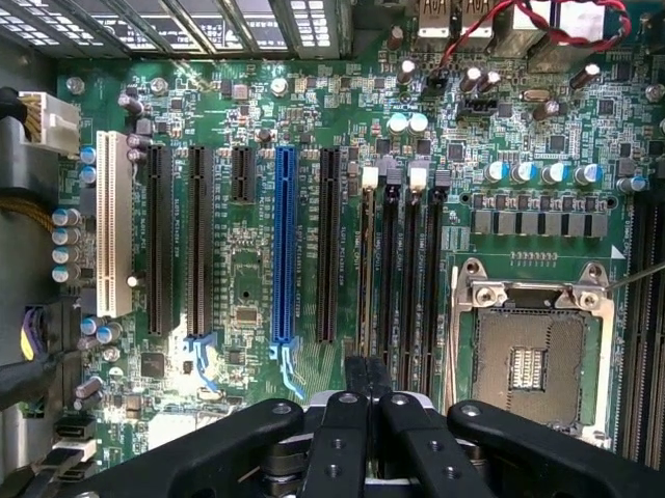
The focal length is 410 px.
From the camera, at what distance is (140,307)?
0.200 metres

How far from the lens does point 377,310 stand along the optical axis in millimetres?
193

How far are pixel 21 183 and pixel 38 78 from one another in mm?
51

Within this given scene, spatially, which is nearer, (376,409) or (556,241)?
(376,409)

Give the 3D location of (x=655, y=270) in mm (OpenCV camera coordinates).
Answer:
(125, 6, 156)

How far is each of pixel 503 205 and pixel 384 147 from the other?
0.061 metres

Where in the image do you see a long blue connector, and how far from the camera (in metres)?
(283, 243), 0.187 metres

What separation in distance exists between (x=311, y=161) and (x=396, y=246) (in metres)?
0.056

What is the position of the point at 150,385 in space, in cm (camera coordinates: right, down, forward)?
(-9.1, 6.6, 20.3)

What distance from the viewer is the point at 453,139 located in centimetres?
18.8

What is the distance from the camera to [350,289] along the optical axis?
19.4cm

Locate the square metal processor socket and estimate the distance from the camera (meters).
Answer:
(525, 362), 0.191 meters

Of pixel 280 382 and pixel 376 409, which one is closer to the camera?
pixel 376 409

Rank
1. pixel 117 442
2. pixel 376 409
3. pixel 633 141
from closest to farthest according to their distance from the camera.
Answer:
pixel 376 409 < pixel 633 141 < pixel 117 442

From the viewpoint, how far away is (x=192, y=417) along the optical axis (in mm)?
198

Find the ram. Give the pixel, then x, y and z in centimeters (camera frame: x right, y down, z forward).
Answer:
(367,269), at (1.7, 0.7, 19.1)

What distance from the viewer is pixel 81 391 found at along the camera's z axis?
7.54 inches

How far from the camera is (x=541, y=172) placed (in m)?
0.186

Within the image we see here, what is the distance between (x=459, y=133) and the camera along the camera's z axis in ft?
0.615

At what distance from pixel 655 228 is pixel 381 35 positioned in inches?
6.02
